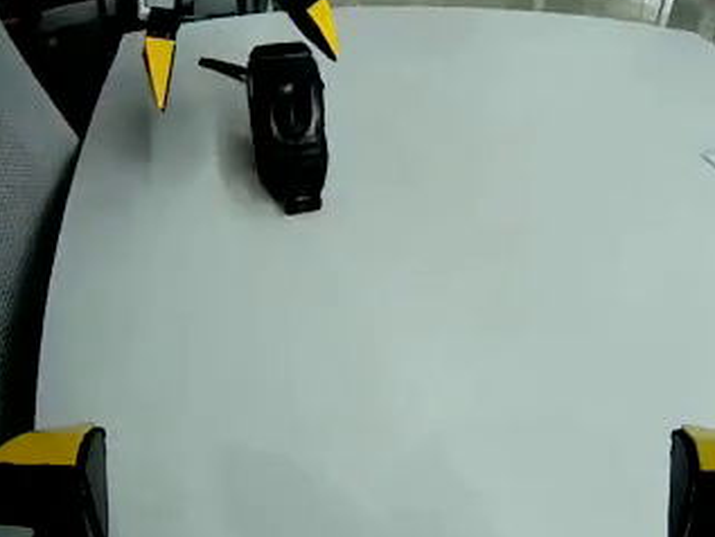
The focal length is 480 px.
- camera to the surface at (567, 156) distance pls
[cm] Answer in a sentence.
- The camera is separated from the surface at (567, 156) by 37.0 centimetres.
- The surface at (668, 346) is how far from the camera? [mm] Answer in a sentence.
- Relative to the camera, the surface at (668, 346) sits at a depth of 237 millimetres.
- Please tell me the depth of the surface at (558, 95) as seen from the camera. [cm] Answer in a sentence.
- In camera coordinates, the surface at (558, 95) has a depth of 45.8 centimetres.
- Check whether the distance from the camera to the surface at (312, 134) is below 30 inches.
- yes
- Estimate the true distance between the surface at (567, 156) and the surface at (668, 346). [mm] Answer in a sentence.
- Going straight from the surface at (567, 156) to the surface at (668, 346) covers 196 millimetres.
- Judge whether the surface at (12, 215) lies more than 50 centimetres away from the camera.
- no
